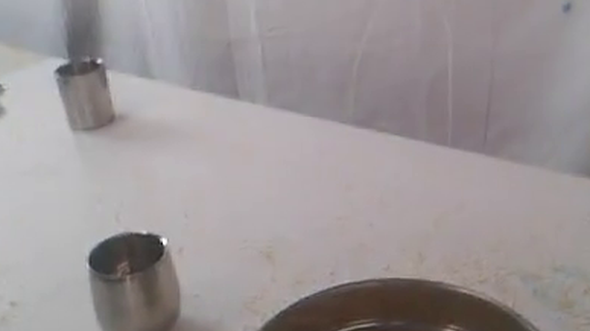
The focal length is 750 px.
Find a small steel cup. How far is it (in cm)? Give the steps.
Pixel: (130, 267)
Edges: (93, 298), (176, 277)
Size in the image = √((176 − 93)² + (298 − 277)²) = 86 px
True size ≈ 6.6 cm
Depth = focal length × true size / size in the image = 750 × 6.6 / 86 = 57.6 cm
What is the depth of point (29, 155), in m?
0.963
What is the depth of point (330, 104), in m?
1.038
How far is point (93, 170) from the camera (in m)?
0.905
